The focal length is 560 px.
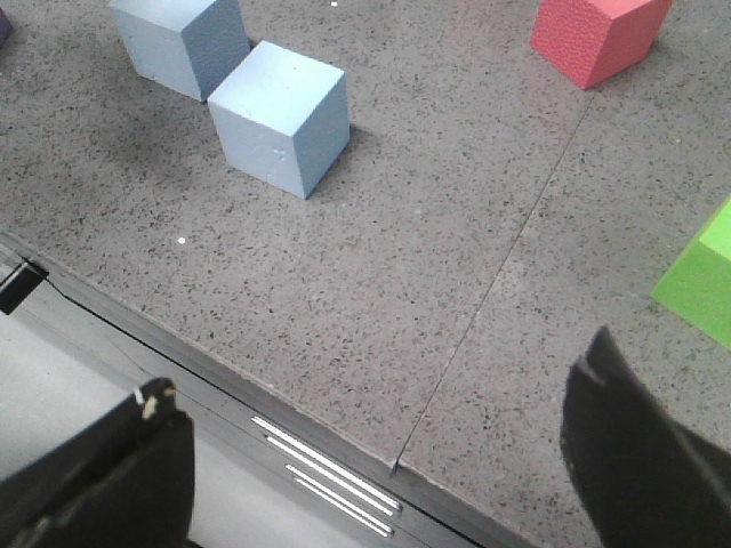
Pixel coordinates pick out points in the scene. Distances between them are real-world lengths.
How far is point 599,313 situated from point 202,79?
29.8 cm

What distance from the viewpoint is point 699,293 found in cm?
29.4

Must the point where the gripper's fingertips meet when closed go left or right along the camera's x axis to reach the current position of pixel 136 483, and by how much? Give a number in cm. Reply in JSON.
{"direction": "left", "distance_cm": 4.0}

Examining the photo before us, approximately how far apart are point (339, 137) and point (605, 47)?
0.186 metres

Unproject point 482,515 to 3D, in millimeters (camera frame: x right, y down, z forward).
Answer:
(57, 121, 268)

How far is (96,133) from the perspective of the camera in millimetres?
392

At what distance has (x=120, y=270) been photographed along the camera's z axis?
33.6 centimetres

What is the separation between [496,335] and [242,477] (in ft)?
2.908

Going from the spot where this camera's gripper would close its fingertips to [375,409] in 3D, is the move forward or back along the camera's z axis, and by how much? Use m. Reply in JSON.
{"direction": "forward", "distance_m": 0.176}

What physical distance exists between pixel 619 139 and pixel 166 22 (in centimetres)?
30.7

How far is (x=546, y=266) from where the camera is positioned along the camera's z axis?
0.334m

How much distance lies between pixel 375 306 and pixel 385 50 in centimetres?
21.6

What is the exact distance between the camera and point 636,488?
8.8cm

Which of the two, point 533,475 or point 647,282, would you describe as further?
point 647,282

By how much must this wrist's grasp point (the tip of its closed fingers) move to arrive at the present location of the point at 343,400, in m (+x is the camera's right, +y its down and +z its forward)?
(-0.013, 0.041, 0.178)

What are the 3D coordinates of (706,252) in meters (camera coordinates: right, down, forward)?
(0.166, -0.004, 0.274)

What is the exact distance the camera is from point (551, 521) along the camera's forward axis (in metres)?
0.265

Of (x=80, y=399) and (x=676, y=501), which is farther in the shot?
(x=80, y=399)

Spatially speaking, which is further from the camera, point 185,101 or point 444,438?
point 185,101

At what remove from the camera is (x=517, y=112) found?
0.397m

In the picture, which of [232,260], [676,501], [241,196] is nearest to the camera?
[676,501]

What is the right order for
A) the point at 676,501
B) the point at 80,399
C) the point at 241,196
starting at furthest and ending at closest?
the point at 80,399, the point at 241,196, the point at 676,501

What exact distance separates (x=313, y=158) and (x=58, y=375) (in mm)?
1068

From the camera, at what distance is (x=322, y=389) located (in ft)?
0.978

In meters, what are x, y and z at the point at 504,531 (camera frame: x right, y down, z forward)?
(0.068, 0.128, 0.269)

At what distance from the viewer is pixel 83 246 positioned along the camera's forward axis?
346 millimetres

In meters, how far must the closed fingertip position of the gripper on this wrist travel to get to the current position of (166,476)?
0.042
